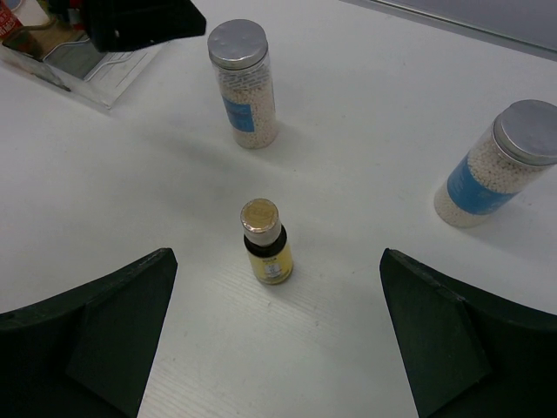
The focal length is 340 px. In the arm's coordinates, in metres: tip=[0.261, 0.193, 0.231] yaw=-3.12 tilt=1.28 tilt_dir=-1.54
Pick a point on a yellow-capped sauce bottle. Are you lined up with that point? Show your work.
Yellow-capped sauce bottle: pixel (265, 239)
Spot straight below the gripper: (291, 319)
Gap right in the picture ≈ -0.014 m
Gap up in the picture ≈ 0.042 m
Picture right, in the arm's axes = (cos(yaw), sin(yaw)) = (cos(-3.12), sin(-3.12)) = (-1.000, -0.022)
Picture up, in the arm's axes = (-sin(yaw), cos(yaw)) = (0.022, -1.000)
Move = gap right × picture right + gap up × picture up = -0.014 × (-1.000, -0.022) + 0.042 × (0.022, -1.000) = (0.015, -0.042) m
Goal = tip + move = (0.261, 0.193) + (0.015, -0.042) = (0.276, 0.151) m
Distance to move = √(0.015² + (-0.042)²) = 0.045 m
Lined up (within 0.02 m)? 0.045 ≥ 0.02, so no
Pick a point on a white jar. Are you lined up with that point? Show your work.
White jar: pixel (515, 151)
Spot straight below the gripper: (291, 319)
Gap right in the picture ≈ 0.181 m
Gap up in the picture ≈ 0.107 m
Picture right, in the arm's axes = (cos(yaw), sin(yaw)) = (cos(-3.12), sin(-3.12)) = (-1.000, -0.022)
Picture up, in the arm's axes = (-sin(yaw), cos(yaw)) = (0.022, -1.000)
Move = gap right × picture right + gap up × picture up = 0.181 × (-1.000, -0.022) + 0.107 × (0.022, -1.000) = (-0.179, -0.111) m
Goal = tip + move = (0.261, 0.193) + (-0.179, -0.111) = (0.082, 0.082) m
Distance to move = √((-0.179)² + (-0.111)²) = 0.211 m
Lined up (within 0.02 m)? 0.211 ≥ 0.02, so no
